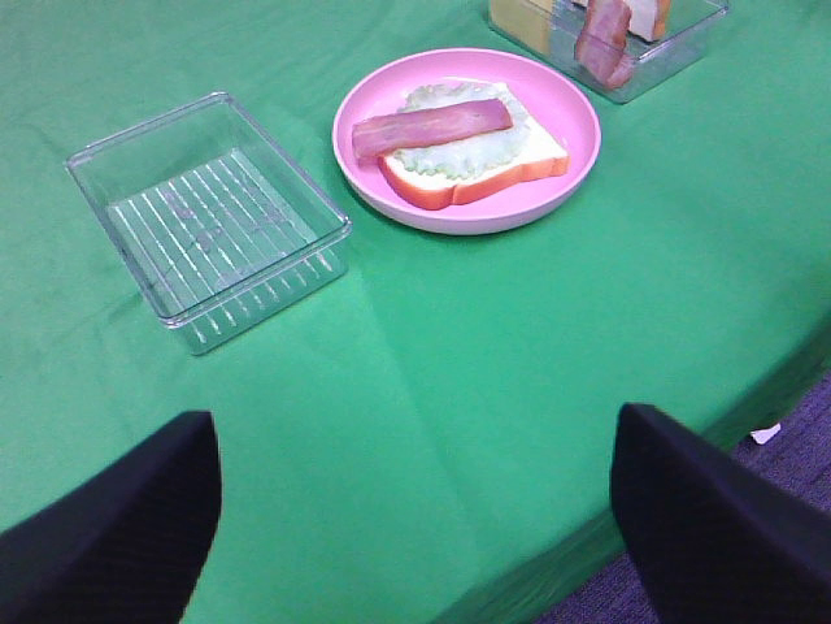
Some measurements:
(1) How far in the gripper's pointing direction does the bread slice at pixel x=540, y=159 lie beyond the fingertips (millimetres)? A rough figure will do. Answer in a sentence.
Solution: For the fingertips to be even with the bread slice at pixel x=540, y=159, the arm must advance 394 millimetres.
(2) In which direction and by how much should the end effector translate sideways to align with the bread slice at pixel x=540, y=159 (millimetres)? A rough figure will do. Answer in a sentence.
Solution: Measured left/right from the fingertips, the bread slice at pixel x=540, y=159 sits 104 millimetres right.
